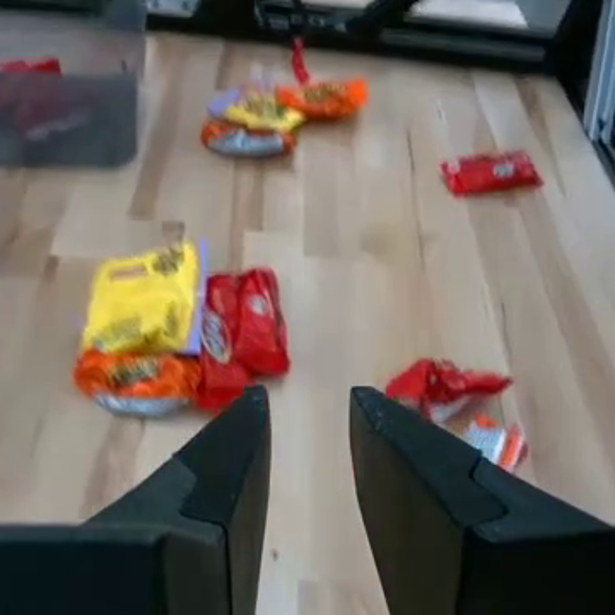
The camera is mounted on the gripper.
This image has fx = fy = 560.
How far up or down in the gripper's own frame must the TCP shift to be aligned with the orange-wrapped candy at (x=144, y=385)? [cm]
Move 8.6 cm down.
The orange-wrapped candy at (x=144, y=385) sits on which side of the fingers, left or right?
From what I can see, left.
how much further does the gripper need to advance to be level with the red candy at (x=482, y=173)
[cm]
It's 37.3 cm.
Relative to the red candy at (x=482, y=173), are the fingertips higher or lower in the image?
The fingertips are lower in the image.
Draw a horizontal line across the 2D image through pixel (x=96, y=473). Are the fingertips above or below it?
In the 2D image, the fingertips are above pixel (x=96, y=473).
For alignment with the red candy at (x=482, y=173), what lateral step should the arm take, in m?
Probably 0.172 m to the right.
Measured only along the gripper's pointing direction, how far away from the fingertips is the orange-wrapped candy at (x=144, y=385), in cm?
I'd say 17.6 cm.
